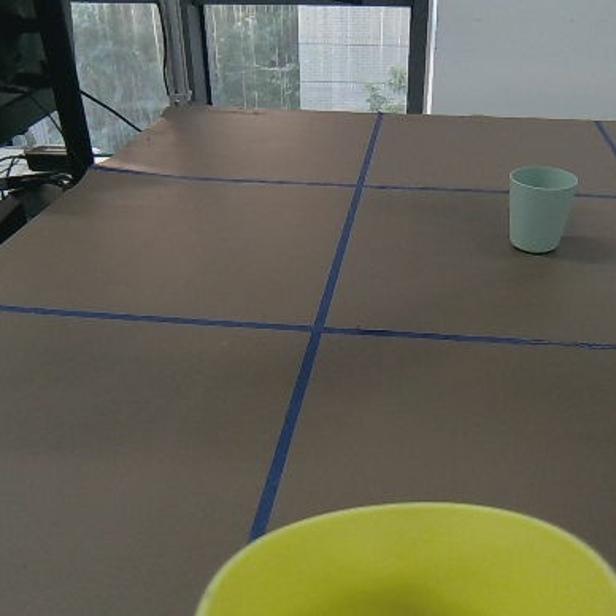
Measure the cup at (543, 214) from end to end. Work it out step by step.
True size ≈ 10.4 cm
Endpoints: (543, 167), (543, 253)
Apparent size = 253 - 167 = 86 px
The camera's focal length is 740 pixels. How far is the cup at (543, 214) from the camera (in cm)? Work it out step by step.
Depth = focal length · true size / apparent size = 740 · 10.4 / 86 = 89.5 cm
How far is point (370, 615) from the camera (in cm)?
18.1
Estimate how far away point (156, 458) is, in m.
0.549
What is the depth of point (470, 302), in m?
0.763
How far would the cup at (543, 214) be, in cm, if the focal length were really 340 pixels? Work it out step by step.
Depth = focal length · true size / apparent size = 340 · 10.4 / 86 = 41.1 cm
